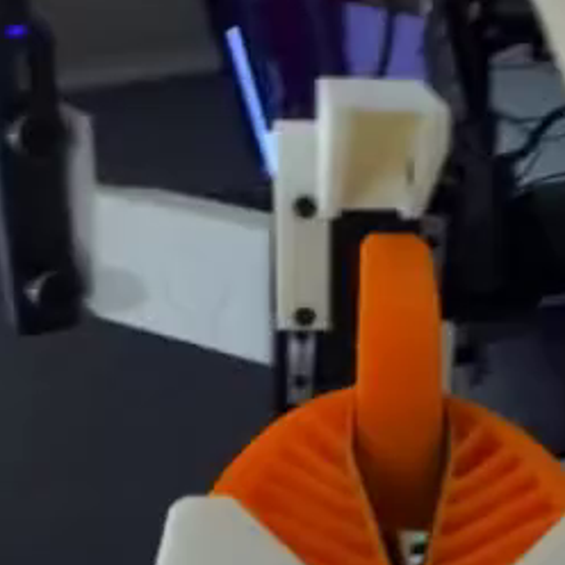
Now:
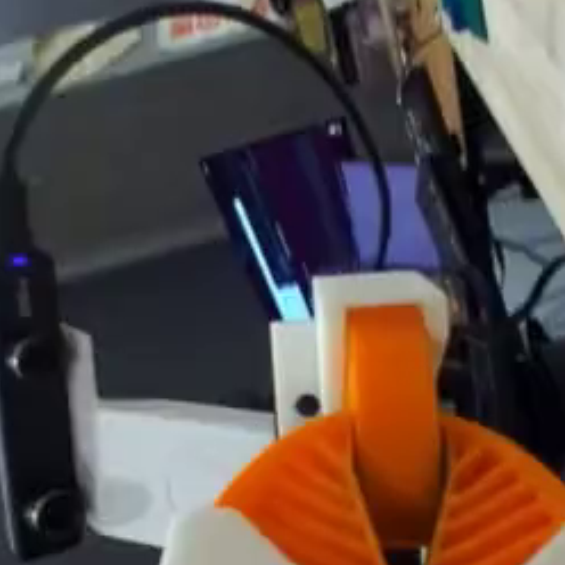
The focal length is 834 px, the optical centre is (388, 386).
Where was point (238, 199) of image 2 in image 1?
[235, 30]
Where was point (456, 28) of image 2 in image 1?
out of view
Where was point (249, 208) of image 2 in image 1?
[246, 41]
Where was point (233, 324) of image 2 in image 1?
[215, 163]
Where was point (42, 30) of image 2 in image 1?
out of view
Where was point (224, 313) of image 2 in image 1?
[207, 150]
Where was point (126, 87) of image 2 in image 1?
out of view
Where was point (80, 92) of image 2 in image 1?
out of view
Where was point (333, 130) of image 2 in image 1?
out of view
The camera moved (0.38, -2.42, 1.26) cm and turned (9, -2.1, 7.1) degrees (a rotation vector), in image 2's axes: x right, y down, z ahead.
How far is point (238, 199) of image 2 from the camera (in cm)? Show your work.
Same point in image 1: (235, 30)
Lens distortion: small
Without the rotation = (235, 30) rotated by (-9, 2.1, -7.1) degrees = (241, 196)
Parallax in x = 241 − 238 = 3 px, too small to triangulate
Depth by eye ≈ 225.4 cm
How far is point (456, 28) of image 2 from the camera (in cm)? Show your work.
Same point in image 1: out of view, so can't triangulate
Depth by eye ≈ 72.9 cm
